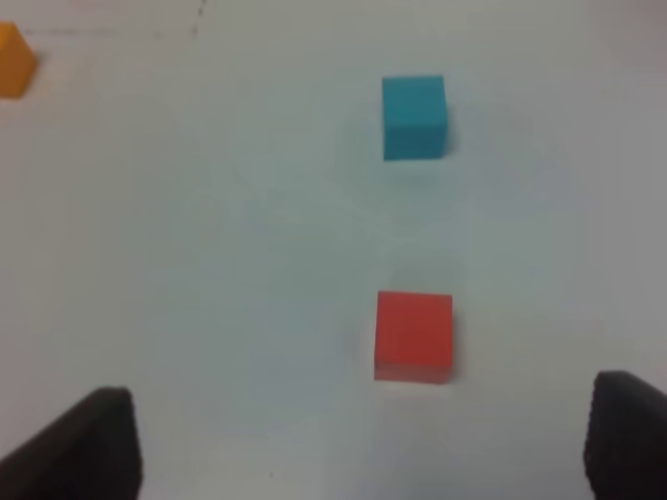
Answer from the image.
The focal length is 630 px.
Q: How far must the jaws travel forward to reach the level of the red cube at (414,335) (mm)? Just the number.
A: 180
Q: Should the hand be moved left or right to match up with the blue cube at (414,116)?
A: right
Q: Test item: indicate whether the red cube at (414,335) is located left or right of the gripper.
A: right
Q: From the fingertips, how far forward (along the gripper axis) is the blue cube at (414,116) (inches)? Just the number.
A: 11.7
